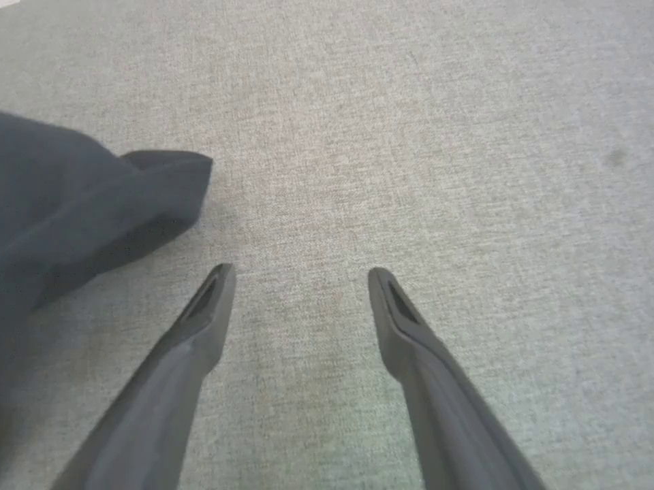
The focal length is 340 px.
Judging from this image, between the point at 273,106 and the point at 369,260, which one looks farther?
the point at 273,106

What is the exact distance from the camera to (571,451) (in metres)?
0.11

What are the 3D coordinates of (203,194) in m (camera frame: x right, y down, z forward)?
(-0.047, -0.019, 0.124)

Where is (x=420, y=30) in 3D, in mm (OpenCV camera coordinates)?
(48, -109, 176)

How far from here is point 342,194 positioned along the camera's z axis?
140 millimetres

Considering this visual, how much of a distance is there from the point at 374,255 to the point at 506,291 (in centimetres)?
4.8

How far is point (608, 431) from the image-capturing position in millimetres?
116

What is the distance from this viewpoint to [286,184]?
14.1 centimetres

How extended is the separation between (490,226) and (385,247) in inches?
1.64

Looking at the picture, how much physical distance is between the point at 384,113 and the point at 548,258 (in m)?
0.09

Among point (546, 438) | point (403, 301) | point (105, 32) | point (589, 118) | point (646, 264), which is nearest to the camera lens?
point (403, 301)

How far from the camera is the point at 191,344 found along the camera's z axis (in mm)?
73

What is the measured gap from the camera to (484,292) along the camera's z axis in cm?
12.9

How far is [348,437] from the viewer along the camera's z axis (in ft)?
0.37

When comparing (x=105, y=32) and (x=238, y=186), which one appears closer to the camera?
(x=238, y=186)

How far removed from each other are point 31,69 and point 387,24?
7.97 inches

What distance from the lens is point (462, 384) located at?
2.78 inches

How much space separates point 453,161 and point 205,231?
0.11 metres

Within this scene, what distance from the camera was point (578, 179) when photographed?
0.15 m

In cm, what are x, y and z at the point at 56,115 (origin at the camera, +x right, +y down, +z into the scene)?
(-13.9, -6.7, 15.7)

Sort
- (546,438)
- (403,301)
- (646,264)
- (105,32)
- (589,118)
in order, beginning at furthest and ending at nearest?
(105,32), (589,118), (646,264), (546,438), (403,301)

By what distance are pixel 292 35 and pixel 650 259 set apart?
0.610 feet

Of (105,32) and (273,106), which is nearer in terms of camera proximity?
(273,106)
